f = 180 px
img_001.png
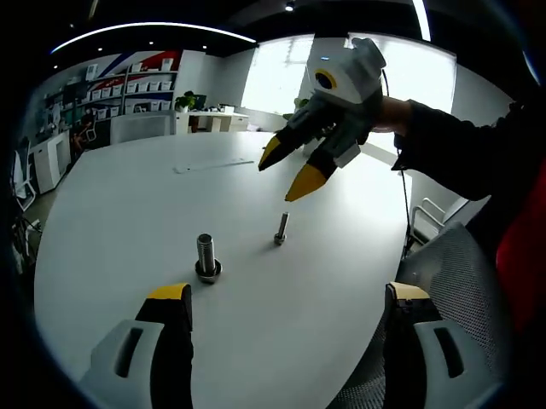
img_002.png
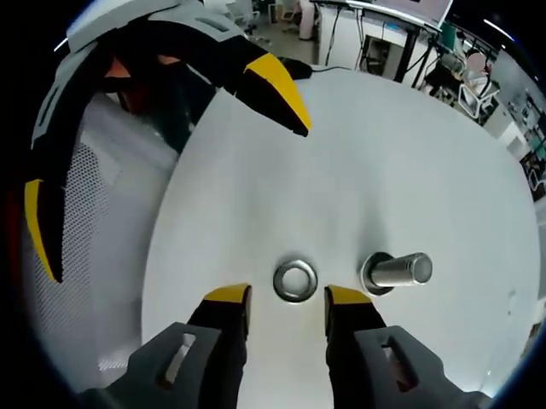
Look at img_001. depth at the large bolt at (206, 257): 19.4 centimeters
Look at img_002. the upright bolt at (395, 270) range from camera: 9.1 centimeters
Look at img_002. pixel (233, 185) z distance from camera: 17.5 centimeters
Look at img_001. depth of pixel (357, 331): 18.8 centimeters
